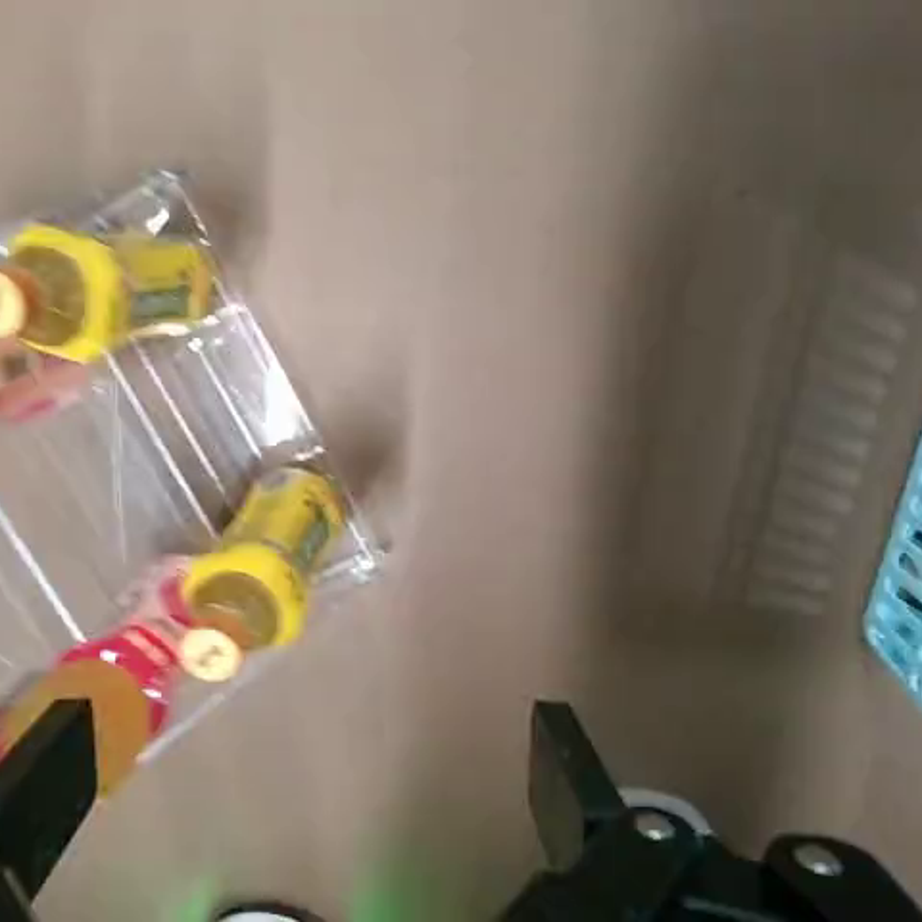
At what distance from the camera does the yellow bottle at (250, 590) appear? 383mm
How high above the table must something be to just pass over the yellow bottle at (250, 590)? 209mm
